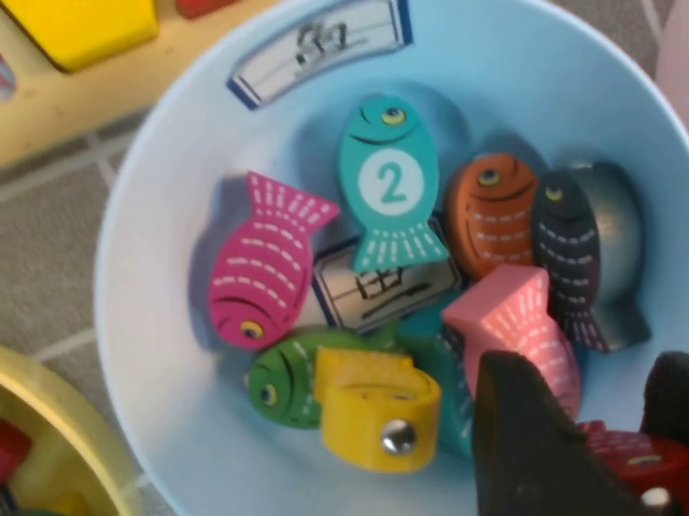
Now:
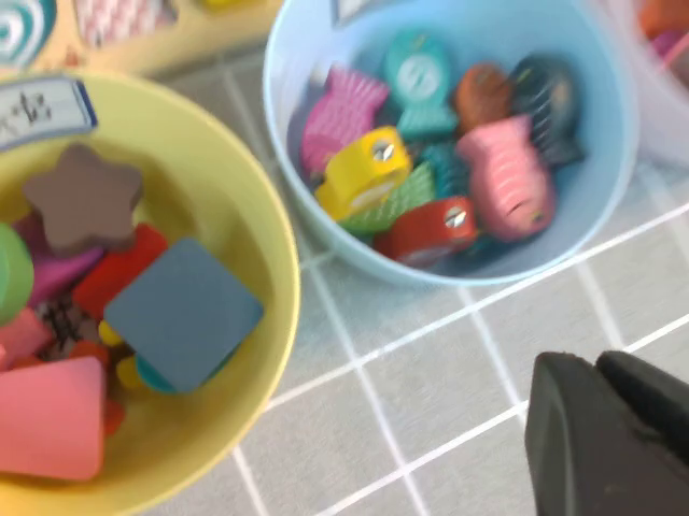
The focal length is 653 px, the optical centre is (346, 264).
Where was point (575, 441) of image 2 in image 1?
on the gripper
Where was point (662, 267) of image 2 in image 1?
out of view
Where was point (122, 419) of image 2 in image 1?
out of view
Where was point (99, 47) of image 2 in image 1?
out of view
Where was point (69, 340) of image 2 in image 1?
out of view
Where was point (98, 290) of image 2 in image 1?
out of view
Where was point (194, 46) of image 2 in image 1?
[47, 128]
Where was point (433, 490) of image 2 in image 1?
out of view
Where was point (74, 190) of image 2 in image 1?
out of view
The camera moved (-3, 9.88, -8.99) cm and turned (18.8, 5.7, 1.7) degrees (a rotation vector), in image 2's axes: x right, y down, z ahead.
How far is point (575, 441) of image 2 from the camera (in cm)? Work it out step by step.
Same point in image 1: it moves with the camera, so can't triangulate
Depth ≈ 8.4 cm
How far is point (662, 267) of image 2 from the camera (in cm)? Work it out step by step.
Same point in image 1: out of view, so can't triangulate
Depth ≈ 25.8 cm
